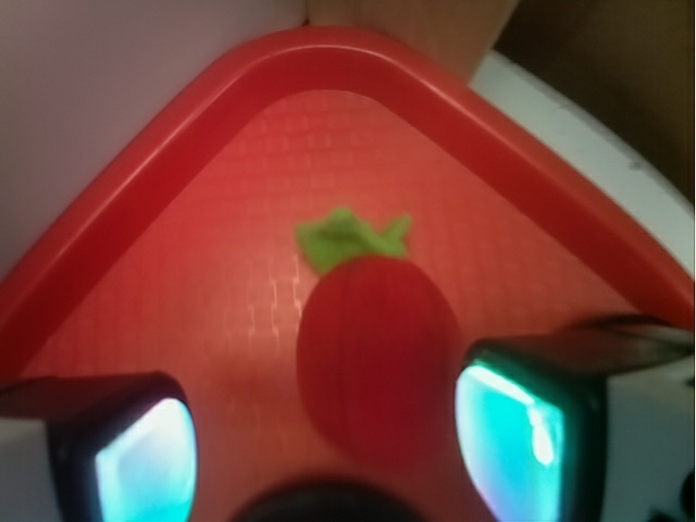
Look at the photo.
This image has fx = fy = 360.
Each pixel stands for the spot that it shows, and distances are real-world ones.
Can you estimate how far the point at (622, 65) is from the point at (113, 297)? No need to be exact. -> Straight line: 220 millimetres.
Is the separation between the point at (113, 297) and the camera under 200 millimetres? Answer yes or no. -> yes
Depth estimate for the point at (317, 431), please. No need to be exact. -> Depth: 115 millimetres.
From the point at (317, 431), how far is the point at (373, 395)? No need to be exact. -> Somewhere around 22 millimetres.
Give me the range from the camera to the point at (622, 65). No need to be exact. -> Looks like 135 millimetres.
